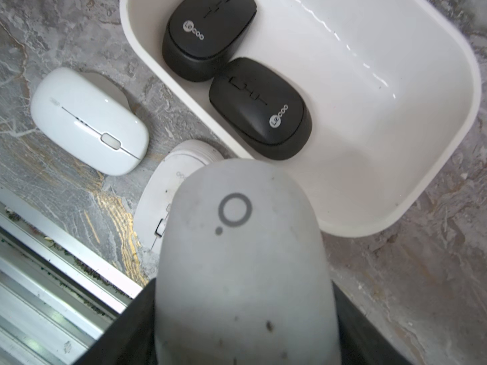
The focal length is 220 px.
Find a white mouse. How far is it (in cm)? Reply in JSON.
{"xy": [81, 112], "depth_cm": 18.6}
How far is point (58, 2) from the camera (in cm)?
22.6
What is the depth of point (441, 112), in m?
0.170
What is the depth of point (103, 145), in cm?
19.1
